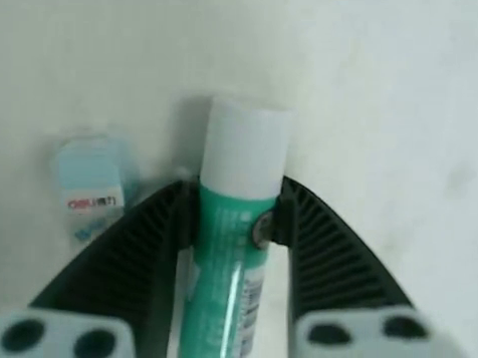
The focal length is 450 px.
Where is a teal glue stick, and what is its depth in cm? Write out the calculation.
Pixel: (239, 177)
Edges: (200, 227), (265, 237)
Size in pixels = sqrt((265 - 200)^2 + (237 - 227)^2) = 66 px
Physical size ≈ 1.7 cm
Depth = focal length * physical size / size in pixels = 450 * 1.7 / 66 = 11.6 cm
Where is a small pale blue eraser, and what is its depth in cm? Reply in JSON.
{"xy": [92, 186], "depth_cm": 13.0}
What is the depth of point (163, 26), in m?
0.13
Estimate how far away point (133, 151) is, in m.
0.14
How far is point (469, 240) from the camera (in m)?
0.14
